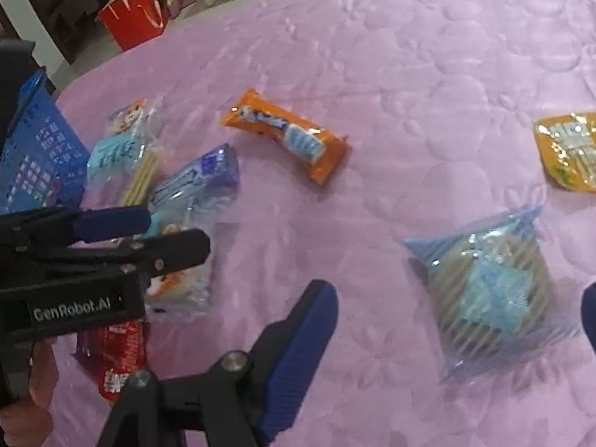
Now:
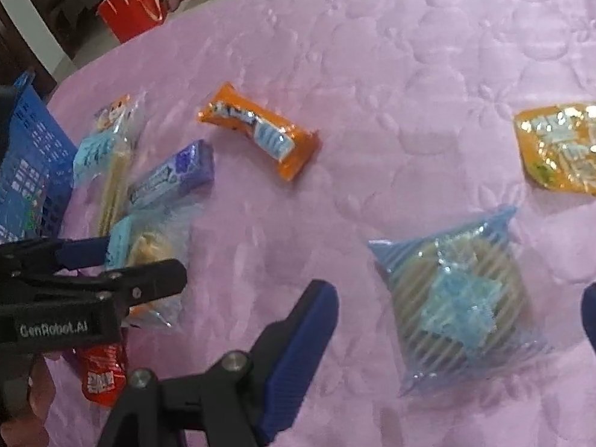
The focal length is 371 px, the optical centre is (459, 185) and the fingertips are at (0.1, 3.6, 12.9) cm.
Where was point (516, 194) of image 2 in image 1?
[538, 195]
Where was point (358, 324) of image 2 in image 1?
[395, 317]
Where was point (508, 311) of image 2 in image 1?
[539, 299]
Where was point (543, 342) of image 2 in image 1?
[571, 326]
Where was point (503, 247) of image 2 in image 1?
[532, 242]
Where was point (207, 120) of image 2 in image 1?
[231, 125]
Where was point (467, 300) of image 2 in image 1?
[503, 290]
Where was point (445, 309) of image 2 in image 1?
[482, 299]
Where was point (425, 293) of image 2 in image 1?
[463, 284]
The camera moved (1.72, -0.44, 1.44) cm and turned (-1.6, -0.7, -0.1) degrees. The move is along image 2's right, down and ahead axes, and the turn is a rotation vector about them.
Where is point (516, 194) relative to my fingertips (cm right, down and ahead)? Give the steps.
Match in image 1: (538, 195)
Lens distortion: small
With the camera's turn undone = (538, 195) rotated by (1.6, 0.7, 0.1) degrees = (543, 185)
Disparity in x = 543 − 516 = 27 px
Pixels from centre = 543 − 459 = 84 px
Depth = (focal length × move right − pixels from centre × move ahead) / disparity = (371 × 1.72 − 84 × 1.44) / 27 = (638.12 − 120.96) / 27 = 517.16 / 27 = 19.2 cm
Right of the camera = (x − centre x) × depth / focal length = (516 − 459) × 19.2 / 371 = 2.9 cm
Down from the camera = (y − centre y) × depth / focal length = (194 − 185) × 19.2 / 371 = 0.5 cm
From the fingertips = (right, down, depth) − fingertips = (2.9, 0.5, 19.2) − (0.1, 3.6, 12.9) = (2.8, -3.1, 6.3) cm
Between the fingers? no
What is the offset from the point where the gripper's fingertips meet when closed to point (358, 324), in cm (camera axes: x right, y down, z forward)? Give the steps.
Match in image 1: (395, 317)
Lens distortion: too large to triangulate
Depth by eye ≈ 15.7 cm
Right of the camera ≈ -4.6 cm
Down from the camera ≈ 6.4 cm
From the fingertips = (right, down, depth) − fingertips = (-4.6, 6.4, 15.7) − (0.1, 3.6, 12.9) = (-4.7, 2.8, 2.8) cm
Between the fingers? no
